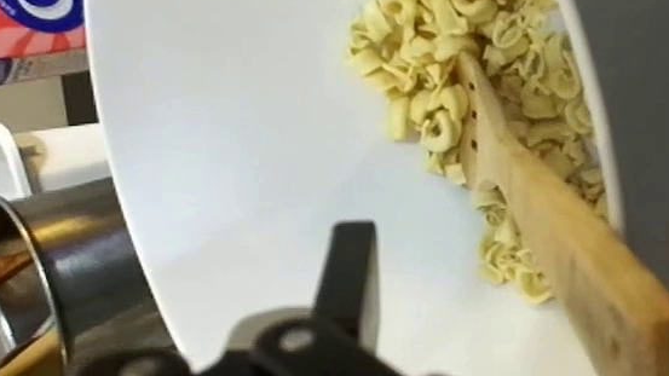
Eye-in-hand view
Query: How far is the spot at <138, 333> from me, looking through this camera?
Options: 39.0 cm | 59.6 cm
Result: 59.6 cm
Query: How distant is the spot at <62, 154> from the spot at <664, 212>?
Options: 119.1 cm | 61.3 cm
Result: 61.3 cm
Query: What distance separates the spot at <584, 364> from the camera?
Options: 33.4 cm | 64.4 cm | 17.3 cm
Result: 33.4 cm
